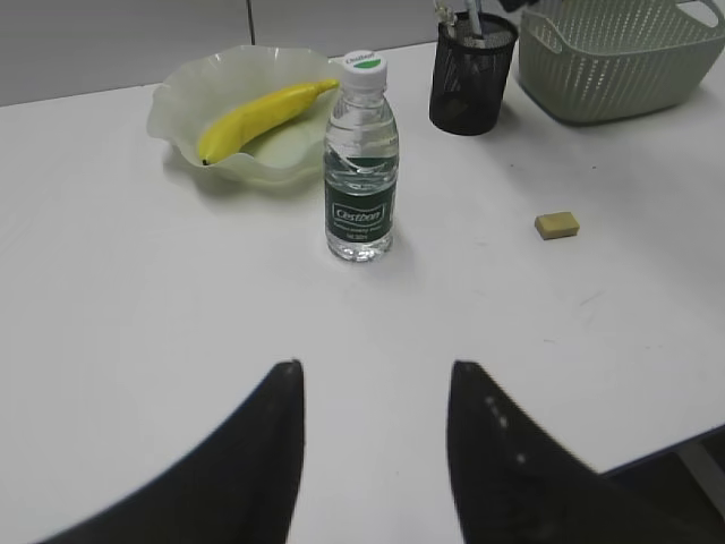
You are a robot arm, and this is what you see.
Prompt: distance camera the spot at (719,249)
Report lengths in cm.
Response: 49 cm

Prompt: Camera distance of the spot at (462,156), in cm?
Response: 58 cm

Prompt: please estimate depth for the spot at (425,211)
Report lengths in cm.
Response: 52 cm

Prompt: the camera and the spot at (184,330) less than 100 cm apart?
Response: yes

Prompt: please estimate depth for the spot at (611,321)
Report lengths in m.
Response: 0.44 m

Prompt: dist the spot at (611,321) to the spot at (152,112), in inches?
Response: 18 in

